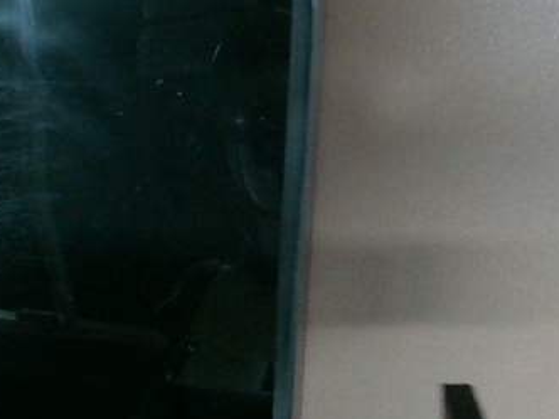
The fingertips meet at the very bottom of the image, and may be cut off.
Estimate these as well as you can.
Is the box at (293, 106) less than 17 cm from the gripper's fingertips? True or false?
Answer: True
